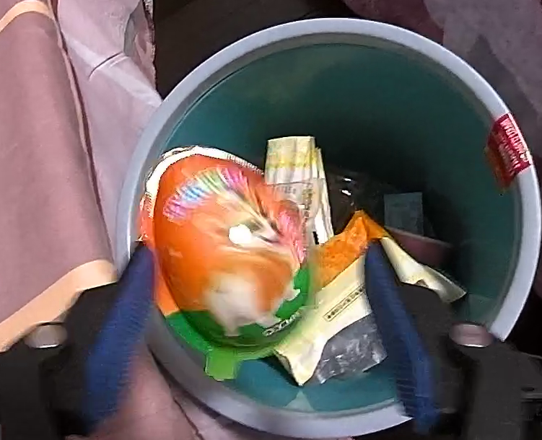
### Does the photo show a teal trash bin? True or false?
True

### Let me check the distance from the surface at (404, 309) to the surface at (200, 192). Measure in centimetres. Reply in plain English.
Around 6.0cm, point to point.

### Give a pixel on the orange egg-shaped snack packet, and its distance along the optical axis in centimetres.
(235, 245), 11.1cm

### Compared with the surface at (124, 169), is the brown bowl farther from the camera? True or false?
This image doesn't seem to have a brown bowl in it.

